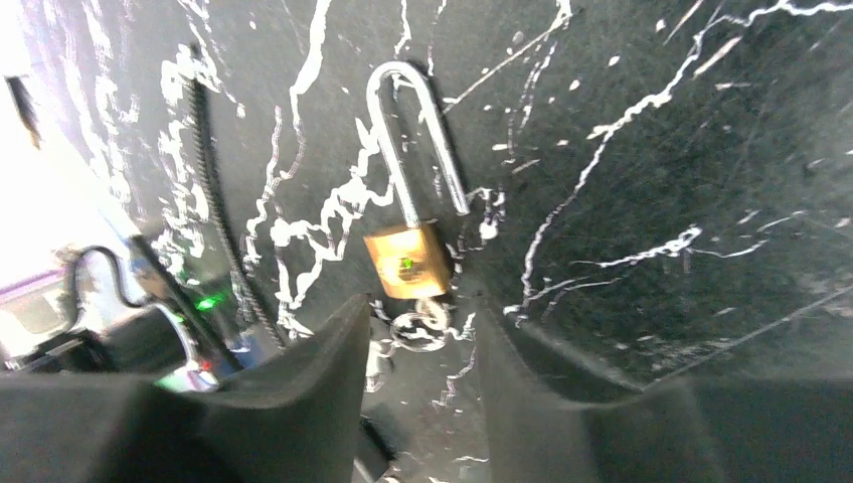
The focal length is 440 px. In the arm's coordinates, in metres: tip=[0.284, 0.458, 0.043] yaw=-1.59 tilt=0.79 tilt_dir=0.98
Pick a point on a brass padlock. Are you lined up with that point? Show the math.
Brass padlock: at (403, 247)
Where the gripper would land if it went straight down: (442, 287)
Gap right in the image: about -0.015 m
Gap up in the image: about 0.013 m
Image right, in the arm's axes = (cos(yaw), sin(yaw)) = (cos(-1.59), sin(-1.59)) = (-0.019, -1.000)
Image up, in the arm's axes = (-sin(yaw), cos(yaw)) = (1.000, -0.019)
Move = gap right * image right + gap up * image up = -0.015 * (-0.019, -1.000) + 0.013 * (1.000, -0.019) = (0.013, 0.015) m
New position = tip + move = (0.284, 0.458) + (0.013, 0.015) = (0.297, 0.473) m
Length of the move = sqrt(0.013^2 + 0.015^2) = 0.01985 m
Lined up (within 0.02 m)? 0.01985 < 0.02, so yes
